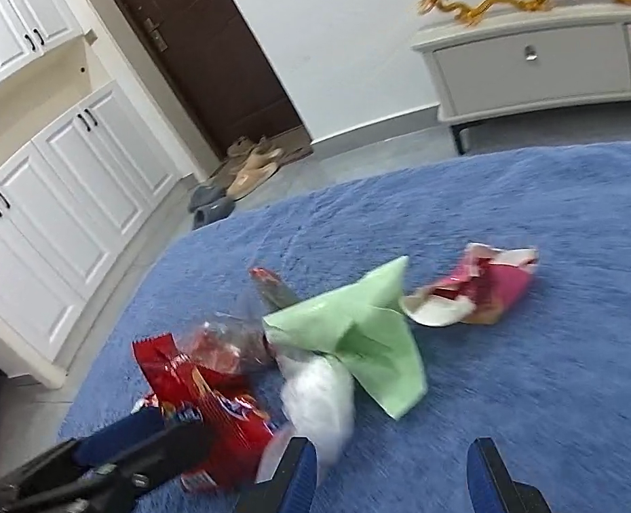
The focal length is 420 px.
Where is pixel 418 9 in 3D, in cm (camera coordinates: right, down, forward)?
(27.6, -80.9, 114.1)

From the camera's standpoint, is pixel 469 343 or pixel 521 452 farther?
pixel 469 343

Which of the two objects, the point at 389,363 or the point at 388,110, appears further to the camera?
the point at 388,110

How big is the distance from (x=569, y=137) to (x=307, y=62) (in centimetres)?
99.3

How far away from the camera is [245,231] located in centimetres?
42.3

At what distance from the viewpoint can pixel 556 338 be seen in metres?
0.167

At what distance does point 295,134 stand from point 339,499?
225.8 centimetres

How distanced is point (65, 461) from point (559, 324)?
26.4 centimetres

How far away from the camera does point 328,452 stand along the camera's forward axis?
6.62 inches

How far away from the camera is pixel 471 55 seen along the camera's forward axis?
1070 millimetres

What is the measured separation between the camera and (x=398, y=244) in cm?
27.9

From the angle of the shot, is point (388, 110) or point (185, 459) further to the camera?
point (388, 110)

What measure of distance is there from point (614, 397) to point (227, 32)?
2.459 metres

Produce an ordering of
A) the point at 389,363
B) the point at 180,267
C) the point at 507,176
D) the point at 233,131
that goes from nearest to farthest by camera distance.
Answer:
the point at 389,363 < the point at 507,176 < the point at 180,267 < the point at 233,131

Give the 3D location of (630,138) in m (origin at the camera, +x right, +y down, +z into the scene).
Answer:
(0.923, -0.424, 0.983)

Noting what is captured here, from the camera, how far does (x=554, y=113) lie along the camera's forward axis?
4.161ft

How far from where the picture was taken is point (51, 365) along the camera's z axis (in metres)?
1.621

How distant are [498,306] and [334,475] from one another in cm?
11.3

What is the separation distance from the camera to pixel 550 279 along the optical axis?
193 mm

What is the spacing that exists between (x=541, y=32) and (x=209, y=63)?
6.141ft

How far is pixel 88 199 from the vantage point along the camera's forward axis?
6.489ft

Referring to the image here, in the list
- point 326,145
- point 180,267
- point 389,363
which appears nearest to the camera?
point 389,363

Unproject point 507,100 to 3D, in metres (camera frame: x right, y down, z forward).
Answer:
(0.553, -0.507, 1.129)
